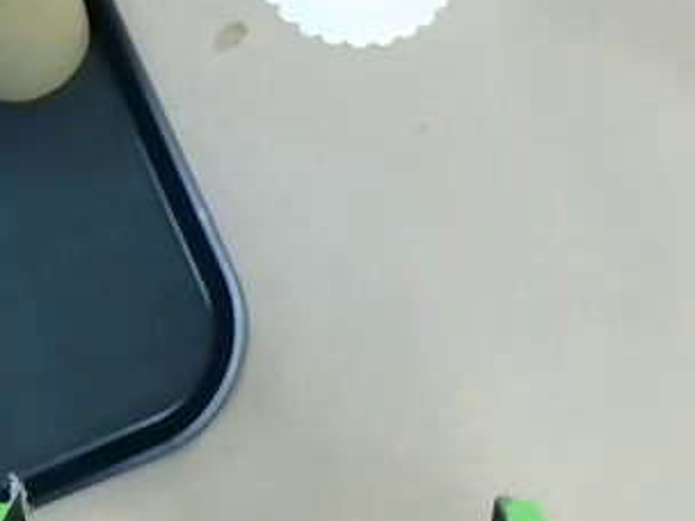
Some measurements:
Work out how far the surface at x=636, y=291 is from the surface at x=648, y=423. Use inches.
Answer: approximately 2.4 inches
Determine whether the surface at x=481, y=494 is located at a distance greater than 30 inches from the camera. (Y/N)
Answer: N
What distance is the surface at x=648, y=423 from the camera at (inches)?
Answer: approximately 14.4 inches
Tell me how far into the scene the surface at x=46, y=263 sits, measured from the camera. Use inches.
Answer: approximately 13.7 inches
Let me know the depth of the surface at x=337, y=291. Use inches.
Answer: approximately 14.2 inches
